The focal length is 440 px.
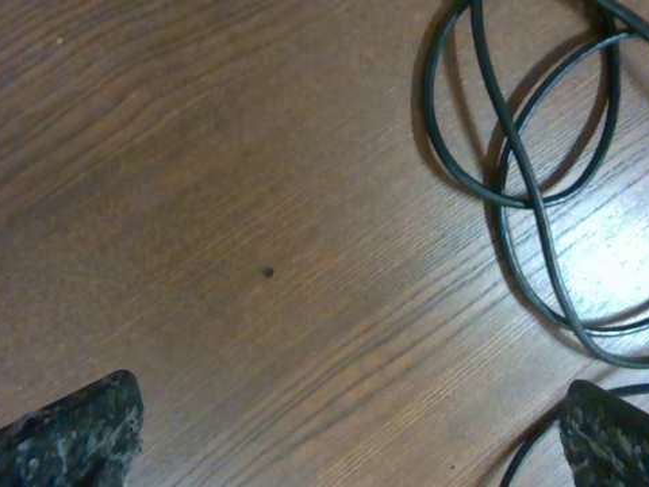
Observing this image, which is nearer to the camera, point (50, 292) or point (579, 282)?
point (50, 292)

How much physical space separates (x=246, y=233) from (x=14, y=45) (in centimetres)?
11.6

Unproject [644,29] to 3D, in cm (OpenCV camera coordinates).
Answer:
(16.4, -11.0, 21.1)

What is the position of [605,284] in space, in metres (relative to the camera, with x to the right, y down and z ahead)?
(0.162, 0.024, 0.240)

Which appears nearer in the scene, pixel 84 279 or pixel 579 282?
pixel 84 279

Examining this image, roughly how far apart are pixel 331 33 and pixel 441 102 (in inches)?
2.43

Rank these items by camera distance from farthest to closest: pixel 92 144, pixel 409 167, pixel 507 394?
pixel 507 394 → pixel 409 167 → pixel 92 144

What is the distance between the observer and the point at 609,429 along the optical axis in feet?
0.249

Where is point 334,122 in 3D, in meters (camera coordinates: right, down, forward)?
(0.005, -0.057, 0.206)

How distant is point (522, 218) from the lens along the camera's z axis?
0.745 ft

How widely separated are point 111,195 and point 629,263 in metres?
0.274

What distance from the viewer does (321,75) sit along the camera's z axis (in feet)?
0.666

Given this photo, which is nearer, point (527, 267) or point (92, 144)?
point (92, 144)

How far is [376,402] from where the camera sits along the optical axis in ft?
0.731

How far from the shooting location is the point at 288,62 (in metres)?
0.200

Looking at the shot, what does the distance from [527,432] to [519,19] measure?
0.224 m

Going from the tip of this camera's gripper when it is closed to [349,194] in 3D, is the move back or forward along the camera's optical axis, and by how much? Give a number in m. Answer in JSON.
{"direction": "forward", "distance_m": 0.116}

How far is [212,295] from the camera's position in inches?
8.05

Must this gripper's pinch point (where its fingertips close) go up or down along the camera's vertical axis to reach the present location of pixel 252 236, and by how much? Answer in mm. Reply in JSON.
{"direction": "up", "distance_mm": 37}

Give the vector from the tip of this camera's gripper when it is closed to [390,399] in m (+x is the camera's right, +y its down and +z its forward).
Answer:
(0.027, 0.047, 0.129)

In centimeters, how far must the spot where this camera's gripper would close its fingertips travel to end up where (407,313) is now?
13.1

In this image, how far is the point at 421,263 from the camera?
0.220 meters

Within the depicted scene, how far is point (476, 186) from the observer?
210mm

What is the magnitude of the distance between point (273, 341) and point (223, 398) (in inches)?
1.37

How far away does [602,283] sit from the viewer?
9.43 inches

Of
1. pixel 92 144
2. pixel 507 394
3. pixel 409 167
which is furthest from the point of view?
pixel 507 394

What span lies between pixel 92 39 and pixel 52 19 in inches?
0.62
